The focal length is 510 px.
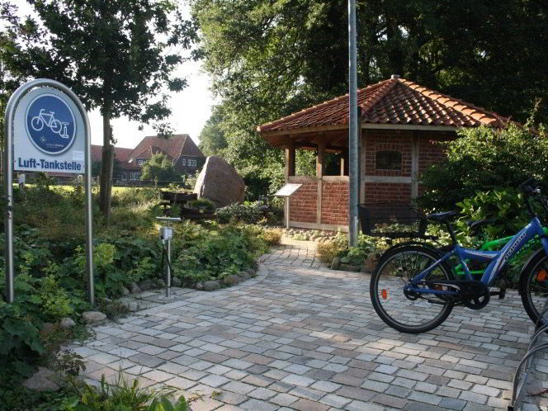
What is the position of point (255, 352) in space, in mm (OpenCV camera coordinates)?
(-152, 1203, 4125)

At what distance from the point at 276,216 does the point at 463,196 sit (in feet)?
31.1

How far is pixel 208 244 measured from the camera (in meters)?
7.94

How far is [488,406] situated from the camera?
3.16m

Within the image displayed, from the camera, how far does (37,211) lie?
34.1 feet

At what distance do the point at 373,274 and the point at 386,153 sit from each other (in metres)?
8.42

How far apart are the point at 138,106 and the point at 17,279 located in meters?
8.44

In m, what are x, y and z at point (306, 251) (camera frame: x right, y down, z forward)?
(0.68, 0.96, 10.54)

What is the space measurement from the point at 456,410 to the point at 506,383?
683 millimetres

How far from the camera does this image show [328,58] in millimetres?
20125

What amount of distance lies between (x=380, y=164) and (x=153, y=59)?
6.13m

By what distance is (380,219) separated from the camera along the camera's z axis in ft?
16.7

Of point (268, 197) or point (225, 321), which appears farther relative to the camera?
point (268, 197)

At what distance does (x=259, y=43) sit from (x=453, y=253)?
17.5 metres

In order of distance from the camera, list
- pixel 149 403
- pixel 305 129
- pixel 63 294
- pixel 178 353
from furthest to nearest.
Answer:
1. pixel 305 129
2. pixel 63 294
3. pixel 178 353
4. pixel 149 403

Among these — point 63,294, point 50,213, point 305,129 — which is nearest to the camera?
point 63,294

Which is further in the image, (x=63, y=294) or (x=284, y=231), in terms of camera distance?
(x=284, y=231)

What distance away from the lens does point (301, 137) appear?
14680 mm

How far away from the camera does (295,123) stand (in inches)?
539

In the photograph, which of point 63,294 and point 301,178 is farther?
point 301,178

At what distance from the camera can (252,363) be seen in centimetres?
388

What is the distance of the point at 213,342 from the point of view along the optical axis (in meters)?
4.40

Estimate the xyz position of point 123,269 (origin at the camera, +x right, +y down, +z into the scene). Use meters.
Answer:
(-1.93, 0.82, 6.48)
